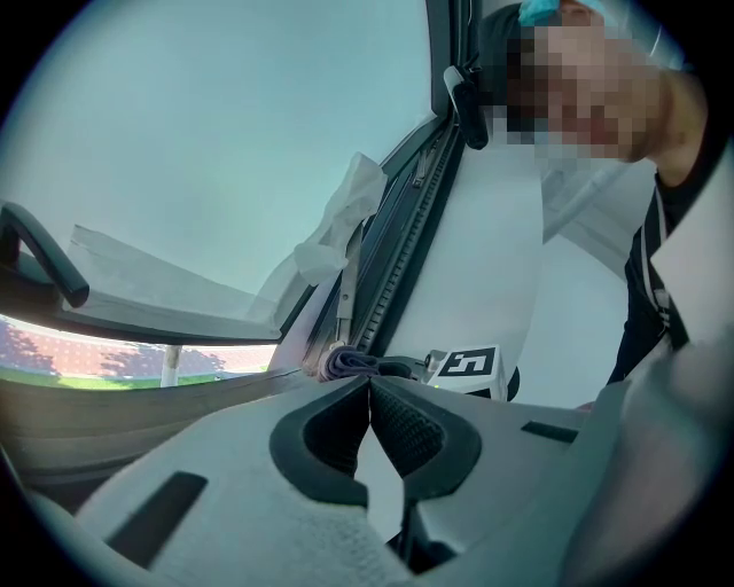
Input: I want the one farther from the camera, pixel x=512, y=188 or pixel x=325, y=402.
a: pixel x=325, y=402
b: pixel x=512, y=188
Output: b: pixel x=512, y=188
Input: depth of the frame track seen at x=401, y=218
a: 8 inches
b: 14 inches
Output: b: 14 inches
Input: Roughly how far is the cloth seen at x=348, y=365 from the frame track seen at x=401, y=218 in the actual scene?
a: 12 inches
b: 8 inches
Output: a: 12 inches
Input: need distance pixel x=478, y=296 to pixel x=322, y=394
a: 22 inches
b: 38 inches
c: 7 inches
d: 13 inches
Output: d: 13 inches
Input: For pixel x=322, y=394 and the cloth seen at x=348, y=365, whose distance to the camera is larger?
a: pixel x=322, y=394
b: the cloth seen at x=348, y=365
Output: b: the cloth seen at x=348, y=365
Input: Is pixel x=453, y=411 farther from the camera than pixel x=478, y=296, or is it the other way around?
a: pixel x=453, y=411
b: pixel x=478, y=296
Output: b: pixel x=478, y=296
